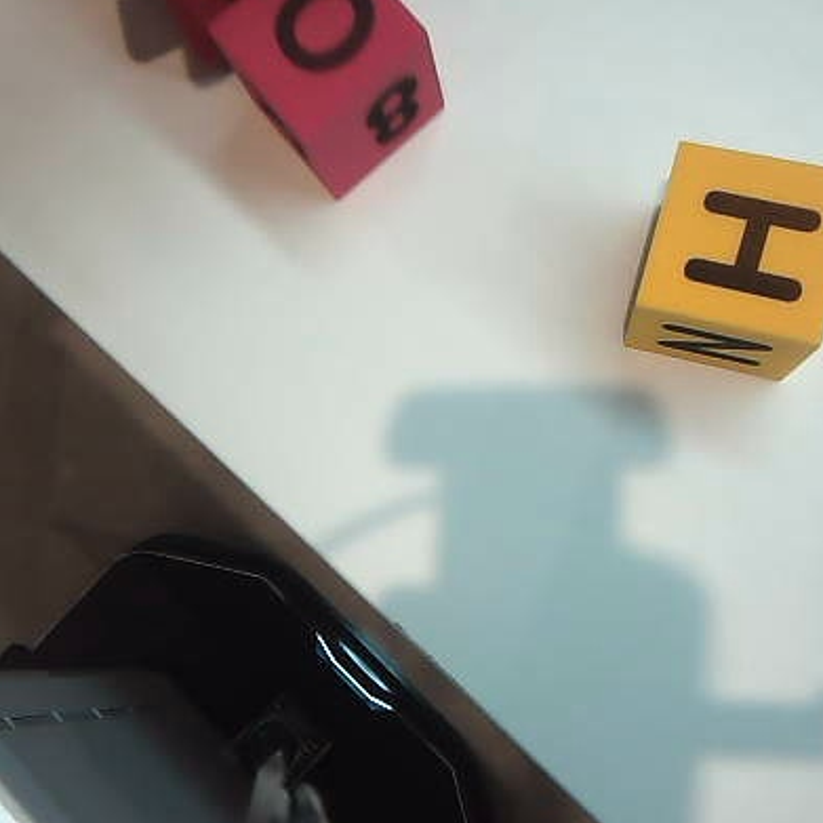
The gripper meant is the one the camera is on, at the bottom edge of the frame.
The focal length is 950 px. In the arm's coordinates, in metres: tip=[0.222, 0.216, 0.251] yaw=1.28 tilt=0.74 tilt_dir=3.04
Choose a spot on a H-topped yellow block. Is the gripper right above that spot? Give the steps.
H-topped yellow block: at (735, 289)
Going straight down, the gripper lands at: (474, 683)
Gap right in the image ≈ 0.074 m
Gap up in the image ≈ 0.111 m
Image right, in the arm's axes = (cos(yaw), sin(yaw)) = (cos(1.28), sin(1.28)) = (0.287, 0.958)
Image up, in the arm's axes = (-sin(yaw), cos(yaw)) = (-0.958, 0.287)
Move = gap right × image right + gap up × image up = 0.074 × (0.287, 0.958) + 0.111 × (-0.958, 0.287) = (-0.085, 0.103) m
New position = tip + move = (0.222, 0.216) + (-0.085, 0.103) = (0.137, 0.319) m
Distance to move = √((-0.085)² + 0.103²) = 0.134 m
Lined up (within 0.02 m)? 0.134 ≥ 0.02, so no
